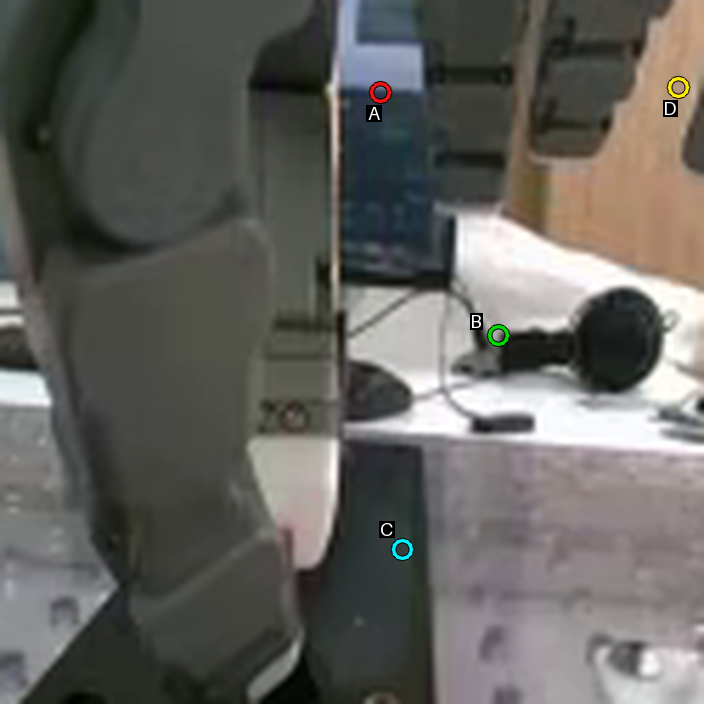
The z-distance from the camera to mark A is 98.8 cm.
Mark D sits 241.6 cm from the camera.
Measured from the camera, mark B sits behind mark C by 85.1 cm.
